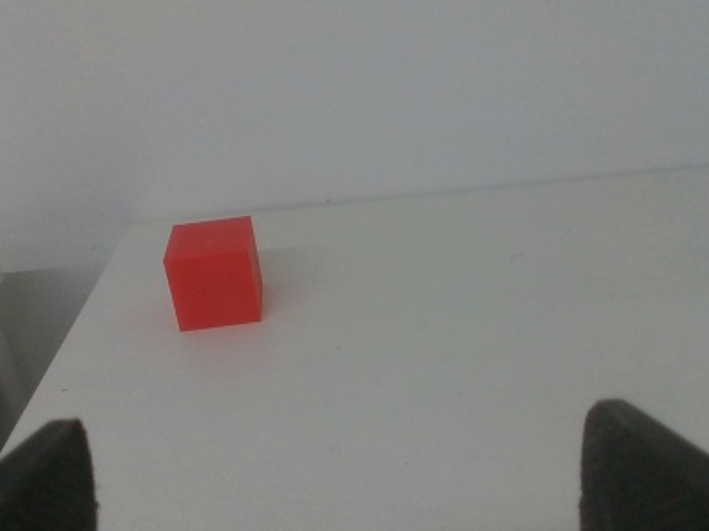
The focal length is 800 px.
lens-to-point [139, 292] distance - 57.5cm
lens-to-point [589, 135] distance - 62.8cm
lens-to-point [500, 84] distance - 60.9cm
